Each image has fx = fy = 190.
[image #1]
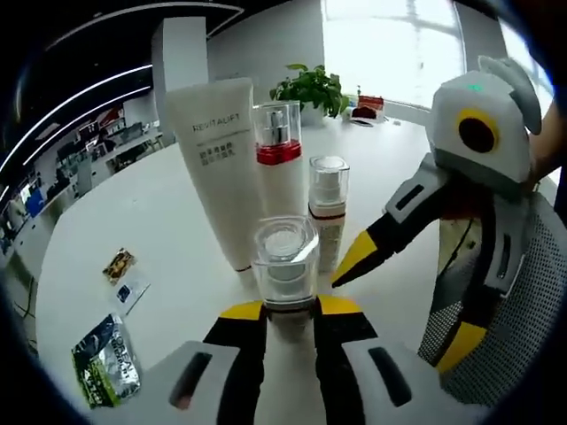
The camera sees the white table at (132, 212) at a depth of 0.328 m.
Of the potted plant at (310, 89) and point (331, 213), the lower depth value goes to point (331, 213).
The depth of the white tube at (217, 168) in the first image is 0.114 m.
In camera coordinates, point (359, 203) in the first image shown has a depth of 0.302 m.
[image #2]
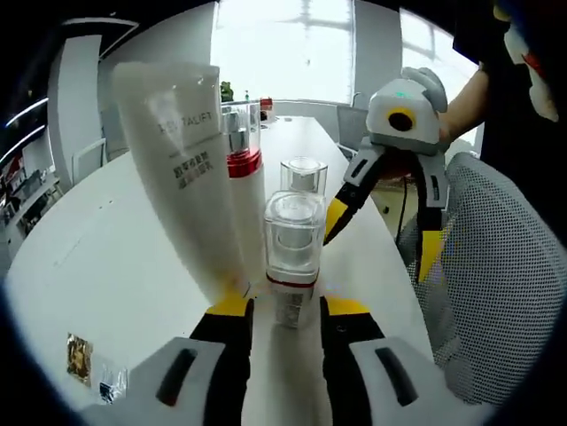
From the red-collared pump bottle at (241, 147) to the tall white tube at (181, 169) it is 0.059 m.
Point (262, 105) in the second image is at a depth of 1.372 m.
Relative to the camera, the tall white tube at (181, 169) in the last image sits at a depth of 0.064 m.
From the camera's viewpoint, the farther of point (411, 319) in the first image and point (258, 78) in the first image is point (258, 78) in the first image.
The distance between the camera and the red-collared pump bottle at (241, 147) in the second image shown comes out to 0.116 m.
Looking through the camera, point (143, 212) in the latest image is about 0.280 m away.
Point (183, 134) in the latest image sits 0.062 m from the camera.
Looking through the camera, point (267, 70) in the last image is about 1.759 m away.
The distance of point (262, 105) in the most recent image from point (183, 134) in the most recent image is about 1.576 m.
